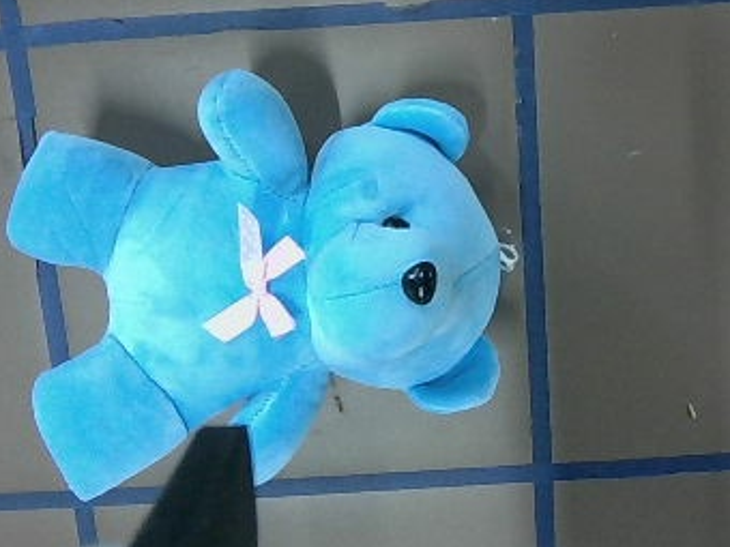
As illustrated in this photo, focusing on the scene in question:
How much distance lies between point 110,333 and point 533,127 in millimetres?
209

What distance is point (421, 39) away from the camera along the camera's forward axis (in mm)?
457

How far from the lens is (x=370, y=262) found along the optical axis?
39.8 cm

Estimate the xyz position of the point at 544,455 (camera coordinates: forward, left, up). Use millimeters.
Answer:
(491, -88, -90)

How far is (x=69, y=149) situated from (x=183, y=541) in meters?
0.343

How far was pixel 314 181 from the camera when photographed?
0.431 meters

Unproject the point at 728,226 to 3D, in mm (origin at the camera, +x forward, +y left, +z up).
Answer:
(459, -173, 22)

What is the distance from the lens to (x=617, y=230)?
46.5 centimetres

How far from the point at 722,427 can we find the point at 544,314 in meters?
0.105

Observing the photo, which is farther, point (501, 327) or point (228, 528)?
point (501, 327)

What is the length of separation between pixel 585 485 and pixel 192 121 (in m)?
0.260

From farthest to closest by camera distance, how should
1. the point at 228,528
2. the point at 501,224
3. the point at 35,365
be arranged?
1. the point at 35,365
2. the point at 501,224
3. the point at 228,528

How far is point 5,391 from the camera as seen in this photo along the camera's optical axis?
0.513 m

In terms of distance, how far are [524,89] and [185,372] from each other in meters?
0.198

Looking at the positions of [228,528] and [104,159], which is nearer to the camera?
[228,528]

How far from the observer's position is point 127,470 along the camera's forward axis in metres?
0.433

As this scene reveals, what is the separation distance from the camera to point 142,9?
46.8cm

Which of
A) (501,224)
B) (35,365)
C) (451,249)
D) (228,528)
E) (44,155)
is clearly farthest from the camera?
(35,365)

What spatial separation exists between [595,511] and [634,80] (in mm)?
213

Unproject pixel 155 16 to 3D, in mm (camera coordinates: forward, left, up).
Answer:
(468, 97, 120)

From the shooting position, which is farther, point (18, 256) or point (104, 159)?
point (18, 256)

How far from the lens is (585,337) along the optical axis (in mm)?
477

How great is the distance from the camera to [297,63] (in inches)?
18.30
